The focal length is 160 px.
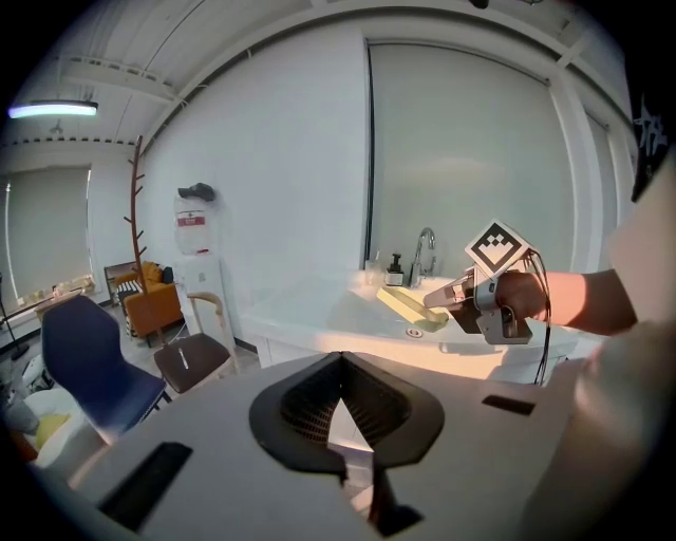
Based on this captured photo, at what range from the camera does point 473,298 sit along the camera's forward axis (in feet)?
0.566

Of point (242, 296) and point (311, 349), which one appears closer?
point (311, 349)

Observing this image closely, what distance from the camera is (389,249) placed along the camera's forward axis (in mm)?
879

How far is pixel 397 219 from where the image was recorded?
82.7cm

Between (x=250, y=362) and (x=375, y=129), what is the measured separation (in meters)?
1.904

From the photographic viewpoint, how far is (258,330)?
37.1 centimetres

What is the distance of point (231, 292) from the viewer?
1145 mm

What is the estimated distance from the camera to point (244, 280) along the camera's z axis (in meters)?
1.065

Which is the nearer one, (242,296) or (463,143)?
(463,143)

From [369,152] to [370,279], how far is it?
0.682 m

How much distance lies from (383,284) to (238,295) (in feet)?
3.557

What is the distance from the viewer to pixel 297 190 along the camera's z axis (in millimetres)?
798

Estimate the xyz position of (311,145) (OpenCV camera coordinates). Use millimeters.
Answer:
(-141, -676, 717)

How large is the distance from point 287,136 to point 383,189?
0.640 m

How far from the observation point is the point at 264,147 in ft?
2.608

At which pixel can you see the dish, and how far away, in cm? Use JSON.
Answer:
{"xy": [411, 306], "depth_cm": 26.9}

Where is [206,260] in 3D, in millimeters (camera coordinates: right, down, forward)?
(-981, -80, 996)

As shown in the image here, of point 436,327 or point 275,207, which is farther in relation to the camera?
point 275,207
